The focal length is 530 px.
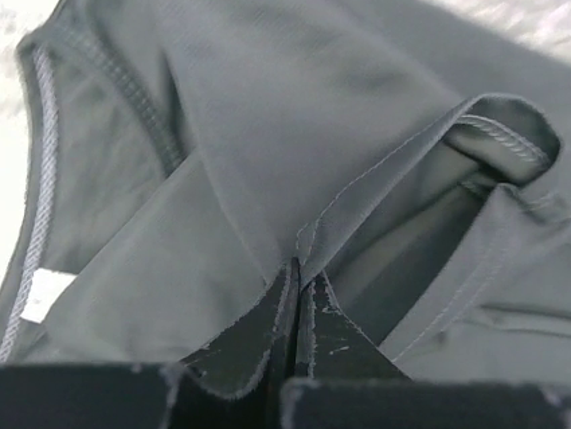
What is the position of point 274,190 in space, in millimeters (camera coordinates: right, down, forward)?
(-4, -10, 208)

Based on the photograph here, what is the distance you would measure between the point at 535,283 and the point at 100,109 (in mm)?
218

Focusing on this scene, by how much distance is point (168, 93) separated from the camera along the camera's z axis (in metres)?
0.20

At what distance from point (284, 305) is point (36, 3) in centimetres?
15.2

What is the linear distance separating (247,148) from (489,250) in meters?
0.11

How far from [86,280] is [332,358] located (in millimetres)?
154

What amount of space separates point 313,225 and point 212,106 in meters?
0.06

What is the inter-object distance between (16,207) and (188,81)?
0.266 feet

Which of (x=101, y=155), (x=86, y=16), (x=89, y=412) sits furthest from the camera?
(x=101, y=155)

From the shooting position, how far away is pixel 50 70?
19.7cm

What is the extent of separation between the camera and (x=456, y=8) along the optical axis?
22.0 centimetres

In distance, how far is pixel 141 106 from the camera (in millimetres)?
197

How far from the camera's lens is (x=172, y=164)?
0.21 meters

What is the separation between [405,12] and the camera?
0.21 meters

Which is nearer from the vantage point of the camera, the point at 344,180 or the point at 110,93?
the point at 110,93

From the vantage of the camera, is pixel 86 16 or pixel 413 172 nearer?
pixel 86 16

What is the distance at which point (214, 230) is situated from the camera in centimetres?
21.2

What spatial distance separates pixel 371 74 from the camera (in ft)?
0.68

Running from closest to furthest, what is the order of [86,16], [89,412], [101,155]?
[89,412] → [86,16] → [101,155]

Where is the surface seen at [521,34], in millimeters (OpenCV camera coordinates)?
(106, -81, 228)

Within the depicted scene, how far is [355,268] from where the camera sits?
0.22 meters

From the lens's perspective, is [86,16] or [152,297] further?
[152,297]

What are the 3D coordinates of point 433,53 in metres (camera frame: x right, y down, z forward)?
(0.064, -0.069, 0.221)
